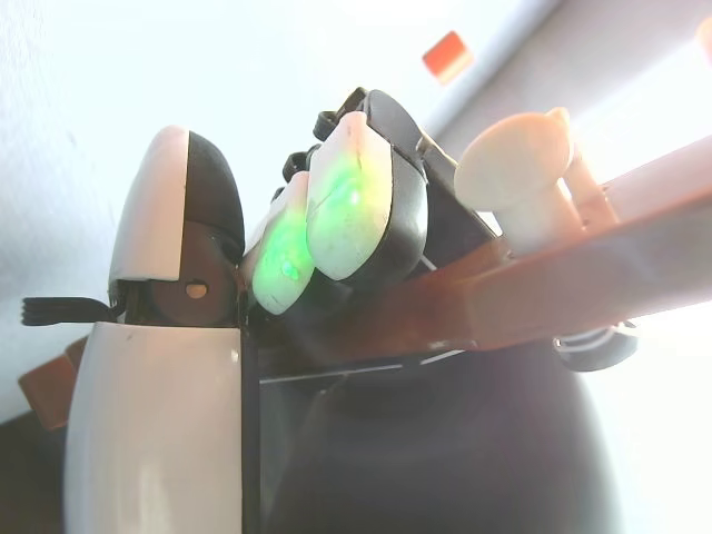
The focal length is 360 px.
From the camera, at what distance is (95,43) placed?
0.14m

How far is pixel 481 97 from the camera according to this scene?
40.1 centimetres

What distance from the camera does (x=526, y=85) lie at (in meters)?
0.36

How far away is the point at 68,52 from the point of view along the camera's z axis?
0.14 meters

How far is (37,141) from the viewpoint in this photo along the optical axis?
0.553 ft

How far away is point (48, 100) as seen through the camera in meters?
0.15

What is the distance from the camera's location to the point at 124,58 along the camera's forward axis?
158mm
